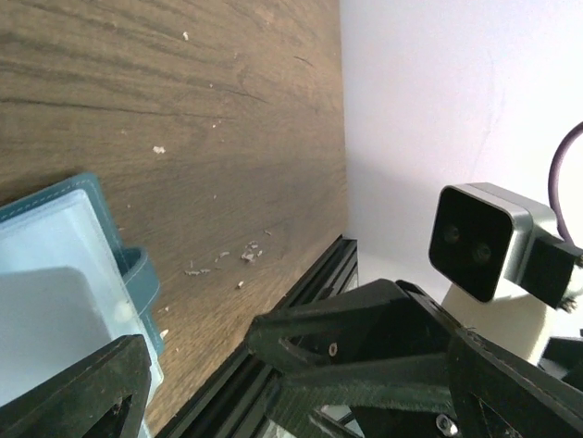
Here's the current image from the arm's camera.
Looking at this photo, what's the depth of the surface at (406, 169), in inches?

~25.8in

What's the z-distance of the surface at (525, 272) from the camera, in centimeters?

~13.9cm

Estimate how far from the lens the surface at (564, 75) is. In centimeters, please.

~54.7cm

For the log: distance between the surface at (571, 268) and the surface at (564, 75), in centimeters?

~58.4cm

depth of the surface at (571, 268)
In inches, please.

~4.8in

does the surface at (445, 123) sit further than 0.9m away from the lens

Nope

